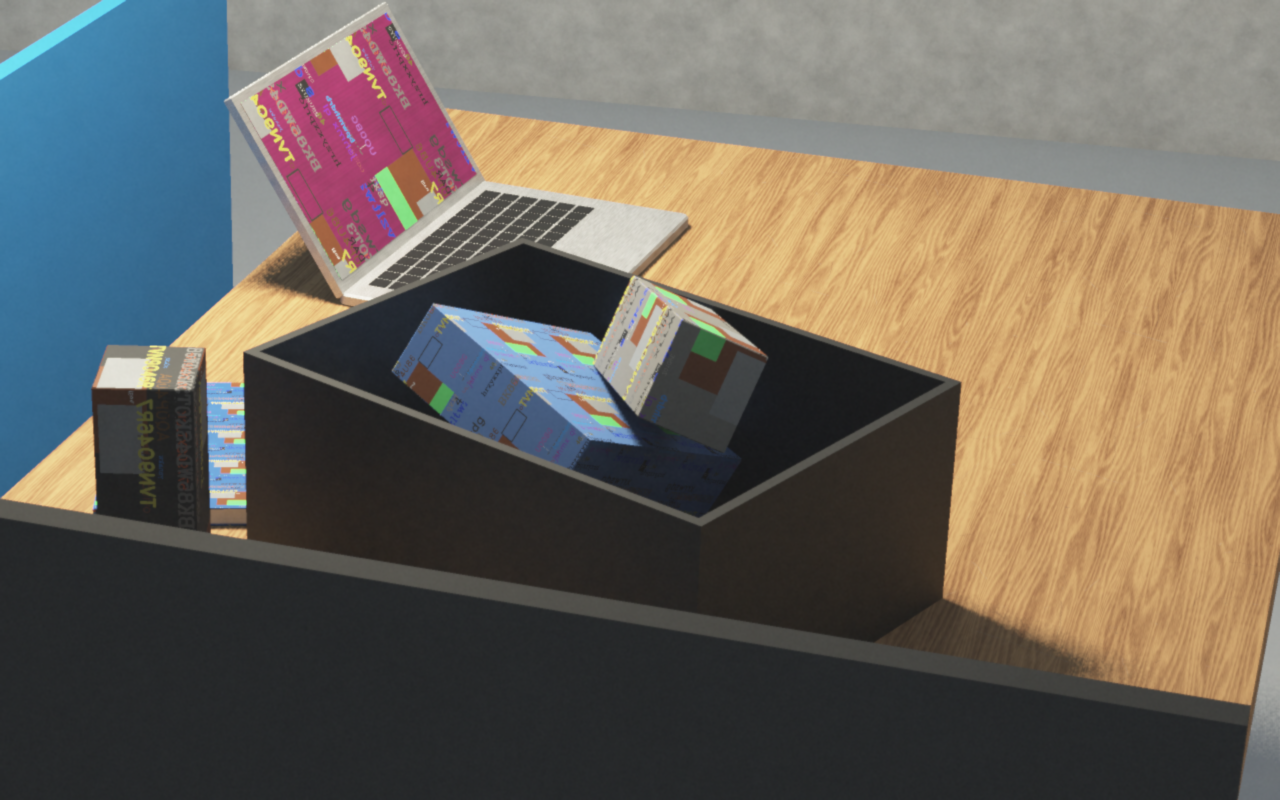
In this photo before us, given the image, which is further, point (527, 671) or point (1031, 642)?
point (1031, 642)

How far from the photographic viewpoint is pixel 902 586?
2.07m

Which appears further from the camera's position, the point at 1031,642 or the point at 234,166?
the point at 234,166

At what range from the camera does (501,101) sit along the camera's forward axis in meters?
5.59

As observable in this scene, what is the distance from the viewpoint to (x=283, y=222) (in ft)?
16.32

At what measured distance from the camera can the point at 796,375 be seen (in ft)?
6.99

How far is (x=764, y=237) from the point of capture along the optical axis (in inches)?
108.73

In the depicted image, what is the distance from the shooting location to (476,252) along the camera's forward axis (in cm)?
266.8

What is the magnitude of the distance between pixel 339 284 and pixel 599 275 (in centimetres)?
41.8

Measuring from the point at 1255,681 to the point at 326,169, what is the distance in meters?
1.00

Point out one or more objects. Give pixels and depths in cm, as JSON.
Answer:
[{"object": "box", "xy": [554, 405], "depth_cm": 200.0}]

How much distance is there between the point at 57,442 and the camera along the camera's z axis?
112.36 inches

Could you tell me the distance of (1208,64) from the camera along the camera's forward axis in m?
5.39

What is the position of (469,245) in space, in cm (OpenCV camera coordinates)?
(-15.5, -14.0, 268.1)

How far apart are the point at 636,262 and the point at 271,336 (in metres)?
0.35

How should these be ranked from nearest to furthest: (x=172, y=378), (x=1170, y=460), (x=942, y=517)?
(x=172, y=378)
(x=942, y=517)
(x=1170, y=460)

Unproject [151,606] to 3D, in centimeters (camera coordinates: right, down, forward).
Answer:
(-25.0, 10.6, 150.9)

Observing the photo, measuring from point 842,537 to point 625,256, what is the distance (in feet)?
2.44
